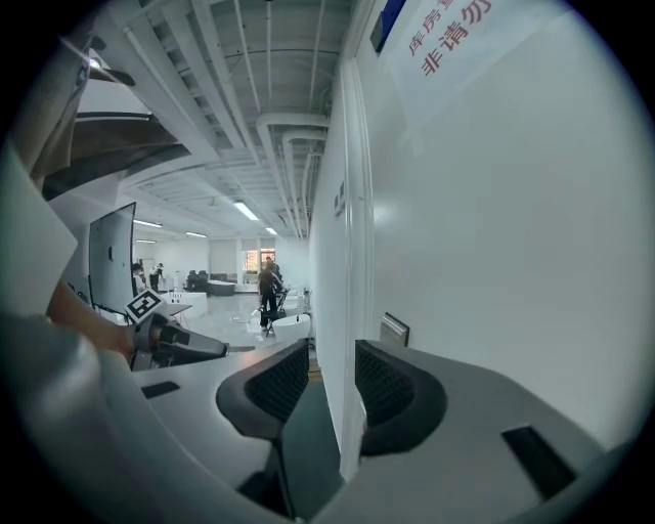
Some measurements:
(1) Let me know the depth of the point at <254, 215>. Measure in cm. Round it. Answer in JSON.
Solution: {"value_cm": 306}
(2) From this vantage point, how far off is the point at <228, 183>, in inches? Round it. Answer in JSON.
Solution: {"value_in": 83}
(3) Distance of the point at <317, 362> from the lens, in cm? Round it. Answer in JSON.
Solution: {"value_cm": 200}
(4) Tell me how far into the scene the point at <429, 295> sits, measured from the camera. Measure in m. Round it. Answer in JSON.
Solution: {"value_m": 0.17}
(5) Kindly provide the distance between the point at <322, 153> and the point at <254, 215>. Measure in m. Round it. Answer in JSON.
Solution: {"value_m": 2.44}
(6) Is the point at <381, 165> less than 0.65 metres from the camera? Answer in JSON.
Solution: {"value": true}
